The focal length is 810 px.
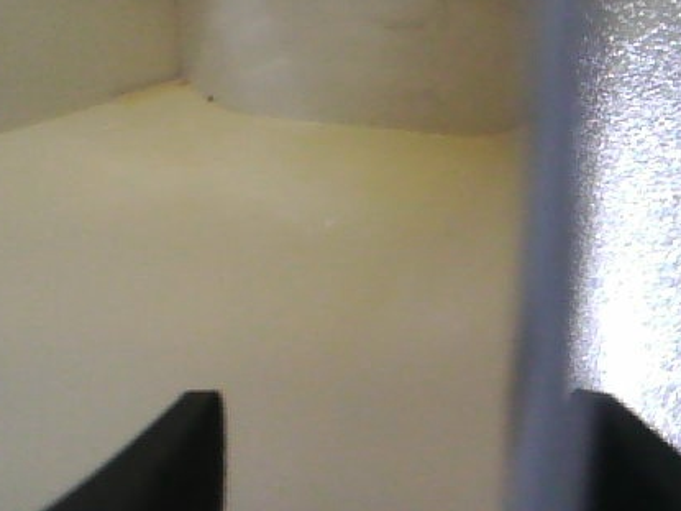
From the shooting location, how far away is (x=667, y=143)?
50.5 centimetres

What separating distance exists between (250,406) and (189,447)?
138 mm

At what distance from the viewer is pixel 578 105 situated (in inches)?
11.84

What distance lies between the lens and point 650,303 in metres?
0.531

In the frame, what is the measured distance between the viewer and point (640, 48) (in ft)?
1.629

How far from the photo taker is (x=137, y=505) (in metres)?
0.087

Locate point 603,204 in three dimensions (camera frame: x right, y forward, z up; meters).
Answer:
(0.172, 0.525, 0.033)

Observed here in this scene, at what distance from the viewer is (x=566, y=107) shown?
29.7 centimetres

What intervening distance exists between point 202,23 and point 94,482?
1.567ft

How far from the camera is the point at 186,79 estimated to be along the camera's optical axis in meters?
0.556

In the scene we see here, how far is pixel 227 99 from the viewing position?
543 millimetres

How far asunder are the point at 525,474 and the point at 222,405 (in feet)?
0.393

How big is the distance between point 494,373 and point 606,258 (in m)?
0.344

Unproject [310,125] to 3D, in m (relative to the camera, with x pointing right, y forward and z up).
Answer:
(-0.018, 0.521, 0.083)

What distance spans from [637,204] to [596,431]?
449 millimetres

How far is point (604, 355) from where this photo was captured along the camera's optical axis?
0.549 meters

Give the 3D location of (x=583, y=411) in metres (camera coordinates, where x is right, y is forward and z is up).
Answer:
(0.033, 0.108, -0.021)
